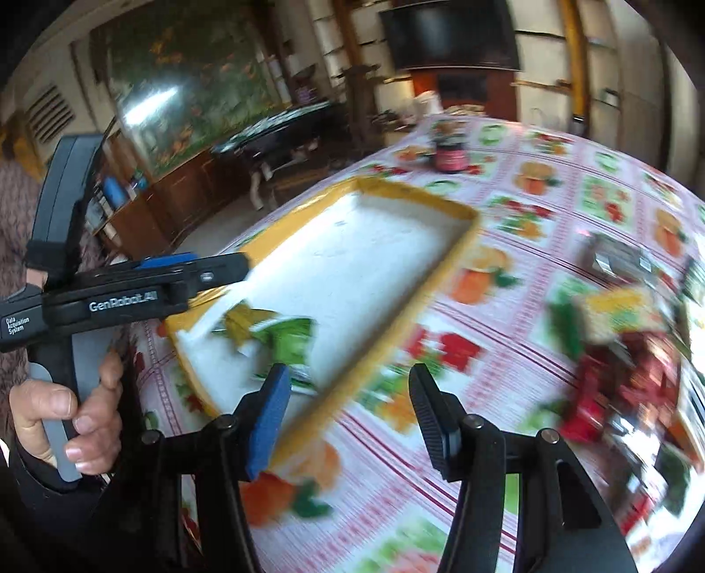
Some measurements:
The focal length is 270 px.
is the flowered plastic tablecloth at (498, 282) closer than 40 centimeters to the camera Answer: Yes
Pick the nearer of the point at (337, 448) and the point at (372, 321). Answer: The point at (337, 448)
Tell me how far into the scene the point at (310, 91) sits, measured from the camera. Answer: 263.3 centimeters
